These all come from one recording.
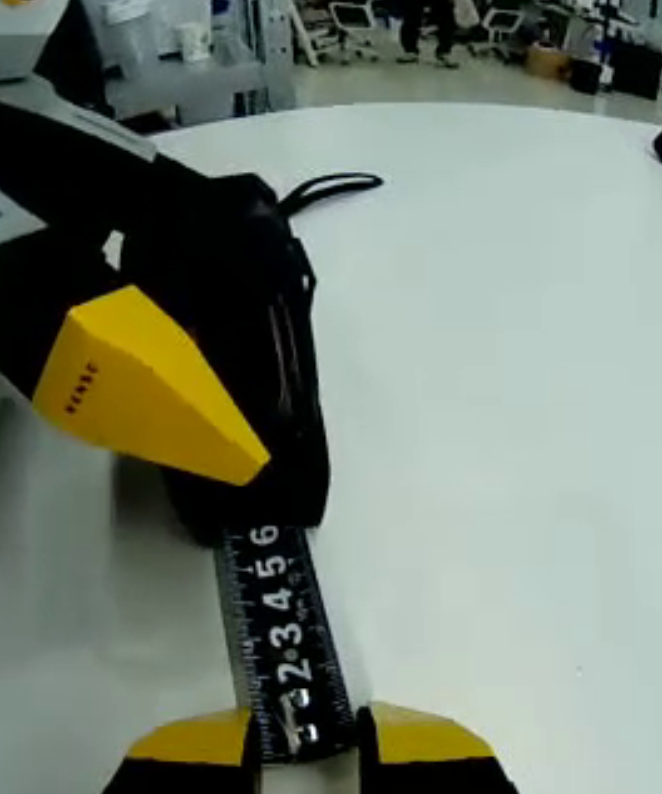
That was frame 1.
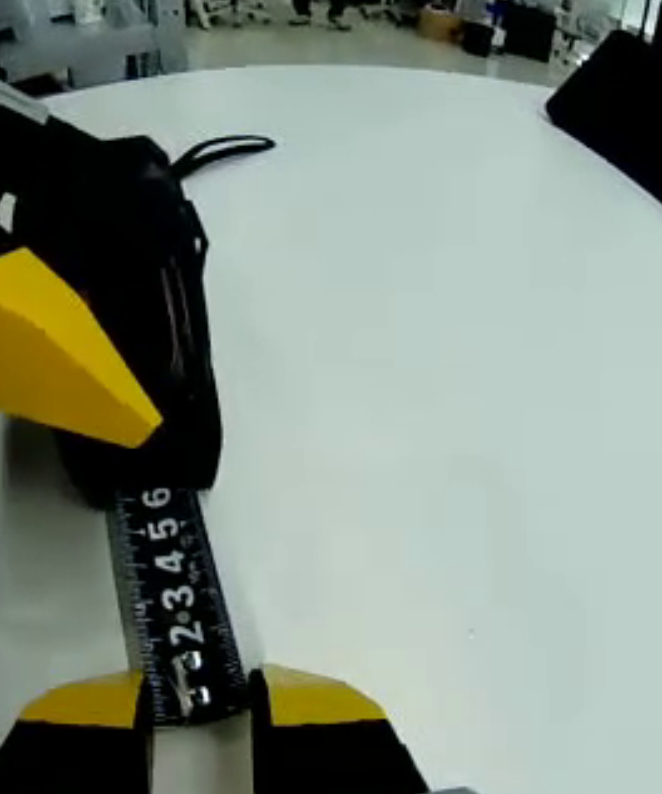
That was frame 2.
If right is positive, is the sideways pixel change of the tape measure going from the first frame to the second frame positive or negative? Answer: Negative.
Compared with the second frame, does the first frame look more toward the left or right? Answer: Left.
